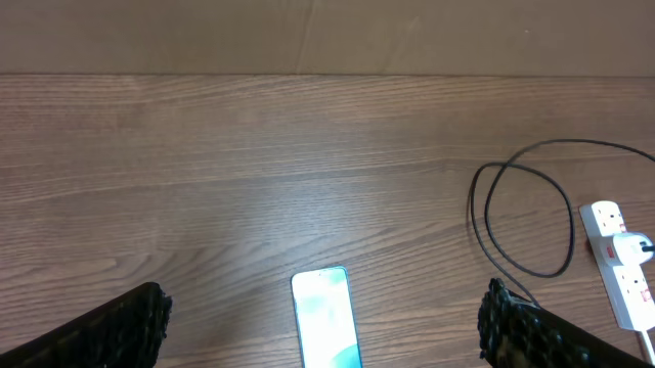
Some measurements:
(1) Is the target, the phone near (319,286), left or right of where the fingers are?
[A] right
[B] left
Solution: [B]
(2) how far ahead of the gripper tips is the phone near (319,286) along its axis
[A] 10.5 inches
[B] 6.5 inches
Solution: [A]
